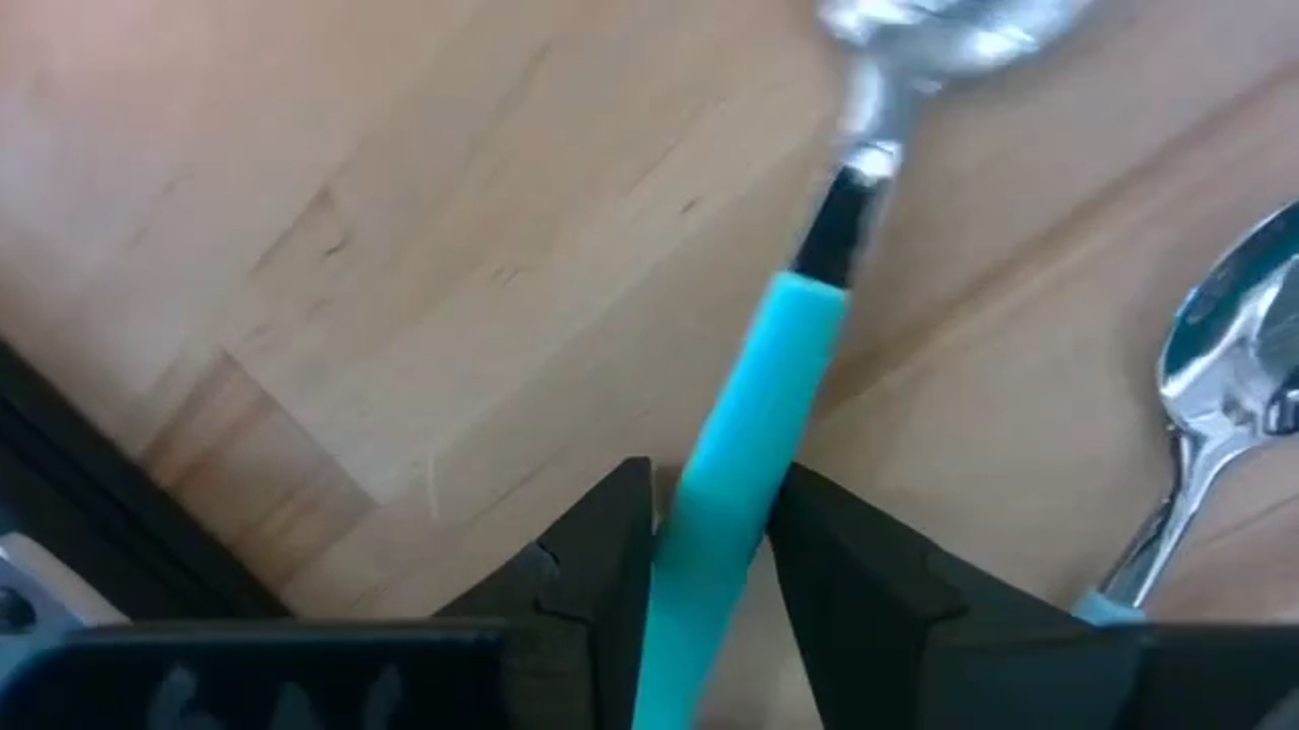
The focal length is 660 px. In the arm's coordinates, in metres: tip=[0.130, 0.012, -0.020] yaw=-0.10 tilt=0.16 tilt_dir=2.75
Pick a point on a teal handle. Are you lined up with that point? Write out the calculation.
Teal handle: at (751, 436)
Where the gripper would land: (716, 485)
Error right in the image: about 0.006 m
Error up in the image: about 0.015 m
Image right, in the arm's axes = (cos(yaw), sin(yaw)) = (cos(-0.10), sin(-0.10)) = (0.995, -0.100)
Image up, in the arm's axes = (-sin(yaw), cos(yaw)) = (0.100, 0.995)
Move = error right * image right + error up * image up = 0.006 * (0.995, -0.100) + 0.015 * (0.100, 0.995) = (0.007, 0.014) m
Goal = tip + move = (0.130, 0.012) + (0.007, 0.014) = (0.137, 0.026) m
Length of the move = sqrt(0.007^2 + 0.014^2) = 0.016 m
Lined up (within 0.02 m)? 0.016 < 0.02, so yes
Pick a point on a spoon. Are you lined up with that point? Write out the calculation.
Spoon: at (1228, 361)
Where the gripper would land: (716, 485)
Error right in the image: about 0.066 m
Error up in the image: about 0.027 m
Image right, in the arm's axes = (cos(yaw), sin(yaw)) = (cos(-0.10), sin(-0.10)) = (0.995, -0.100)
Image up, in the arm's axes = (-sin(yaw), cos(yaw)) = (0.100, 0.995)
Move = error right * image right + error up * image up = 0.066 * (0.995, -0.100) + 0.027 * (0.100, 0.995) = (0.068, 0.020) m
Goal = tip + move = (0.130, 0.012) + (0.068, 0.020) = (0.198, 0.032) m
Length of the move = sqrt(0.068^2 + 0.020^2) = 0.071 m
Lined up (within 0.02 m)? 0.071 >= 0.02, so no
